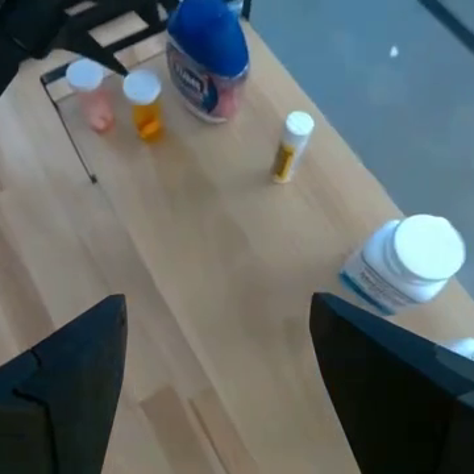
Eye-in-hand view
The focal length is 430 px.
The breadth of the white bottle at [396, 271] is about 49 millimeters.
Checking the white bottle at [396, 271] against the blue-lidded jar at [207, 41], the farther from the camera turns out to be the blue-lidded jar.
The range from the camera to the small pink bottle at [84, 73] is 315 millimeters.
